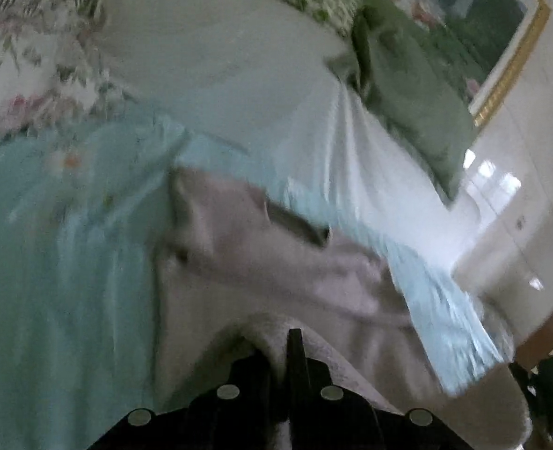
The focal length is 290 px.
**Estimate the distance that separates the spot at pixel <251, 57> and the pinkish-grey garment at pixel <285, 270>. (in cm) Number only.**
46.1

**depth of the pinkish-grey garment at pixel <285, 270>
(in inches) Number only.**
16.8

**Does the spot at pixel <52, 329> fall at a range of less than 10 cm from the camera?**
no

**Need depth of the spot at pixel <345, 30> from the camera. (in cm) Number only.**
60.8

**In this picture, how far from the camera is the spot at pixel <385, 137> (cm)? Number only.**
73.9

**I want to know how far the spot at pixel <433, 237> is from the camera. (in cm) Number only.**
94.8

